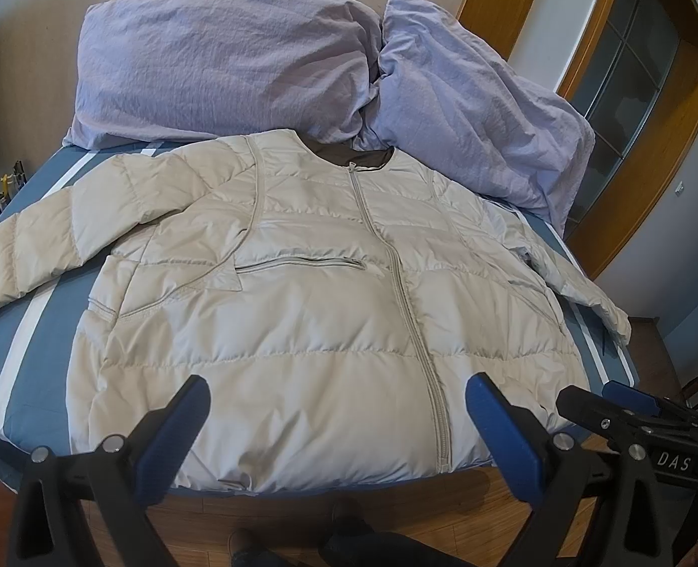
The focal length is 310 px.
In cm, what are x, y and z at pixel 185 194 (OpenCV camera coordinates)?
(-19.0, -10.5, 31.4)

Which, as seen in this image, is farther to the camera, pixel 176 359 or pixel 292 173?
pixel 292 173

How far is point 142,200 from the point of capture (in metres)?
0.28

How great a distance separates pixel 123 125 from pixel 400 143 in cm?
53.2

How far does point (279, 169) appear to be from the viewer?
0.42 metres

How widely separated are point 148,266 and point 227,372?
0.455 ft

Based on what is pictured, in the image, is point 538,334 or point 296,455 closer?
point 296,455

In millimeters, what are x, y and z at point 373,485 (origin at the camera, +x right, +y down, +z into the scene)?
(18, 140, 181)

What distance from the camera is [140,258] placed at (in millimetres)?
253

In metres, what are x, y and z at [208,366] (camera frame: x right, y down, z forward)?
(-0.101, 0.059, 0.201)

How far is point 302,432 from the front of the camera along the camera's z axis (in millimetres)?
170

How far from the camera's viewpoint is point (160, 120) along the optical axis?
1.370 ft

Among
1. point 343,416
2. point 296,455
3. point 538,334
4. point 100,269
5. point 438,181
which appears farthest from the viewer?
point 438,181

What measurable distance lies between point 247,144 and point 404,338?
396mm

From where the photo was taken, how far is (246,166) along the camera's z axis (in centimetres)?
41.3

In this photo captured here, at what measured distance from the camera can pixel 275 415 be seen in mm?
174

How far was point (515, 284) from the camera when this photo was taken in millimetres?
377

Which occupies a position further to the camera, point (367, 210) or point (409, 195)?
point (409, 195)

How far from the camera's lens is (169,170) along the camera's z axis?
1.077ft

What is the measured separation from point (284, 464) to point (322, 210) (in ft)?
0.97

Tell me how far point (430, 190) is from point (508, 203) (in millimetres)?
277

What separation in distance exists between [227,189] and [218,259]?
0.13 metres

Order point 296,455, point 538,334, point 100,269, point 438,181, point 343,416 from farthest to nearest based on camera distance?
point 438,181
point 538,334
point 100,269
point 343,416
point 296,455
